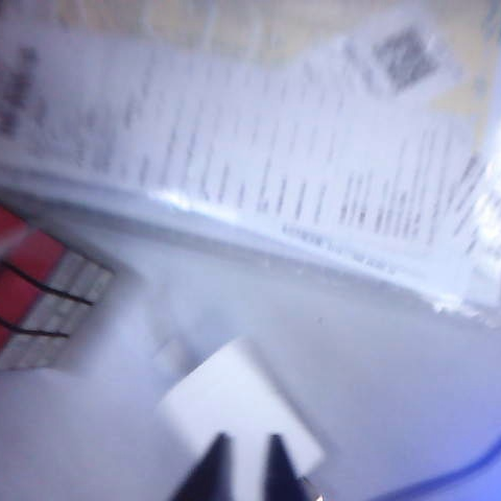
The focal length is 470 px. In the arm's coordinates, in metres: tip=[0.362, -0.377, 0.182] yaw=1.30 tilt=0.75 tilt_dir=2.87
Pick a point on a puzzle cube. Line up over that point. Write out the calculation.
Puzzle cube: pixel (18, 293)
Where the gripper would land: (274, 397)
Error right in the image ≈ -0.101 m
Error up in the image ≈ 0.040 m
Image right, in the arm's axes = (cos(yaw), sin(yaw)) = (cos(1.30), sin(1.30)) = (0.267, 0.964)
Image up, in the arm's axes = (-sin(yaw), cos(yaw)) = (-0.964, 0.267)
Move = error right × image right + error up × image up = -0.101 × (0.267, 0.964) + 0.040 × (-0.964, 0.267) = (-0.066, -0.087) m
Target = tip + move = (0.362, -0.377) + (-0.066, -0.087) = (0.296, -0.464) m
Distance to move = √((-0.066)² + (-0.087)²) = 0.109 m
Lined up before moving (within 0.02 m)? 0.109 ≥ 0.02, so no
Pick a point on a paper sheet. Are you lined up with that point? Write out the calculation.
Paper sheet: pixel (265, 136)
Where the gripper would land: (274, 397)
Error right in the image ≈ -0.009 m
Error up in the image ≈ 0.134 m
Image right, in the arm's axes = (cos(yaw), sin(yaw)) = (cos(1.30), sin(1.30)) = (0.267, 0.964)
Image up, in the arm's axes = (-sin(yaw), cos(yaw)) = (-0.964, 0.267)
Move = error right × image right + error up × image up = -0.009 × (0.267, 0.964) + 0.134 × (-0.964, 0.267) = (-0.132, 0.027) m
Target = tip + move = (0.362, -0.377) + (-0.132, 0.027) = (0.230, -0.350) m
Distance to move = √((-0.132)² + 0.027²) = 0.135 m
Lined up (within 0.02 m)? 0.135 ≥ 0.02, so no
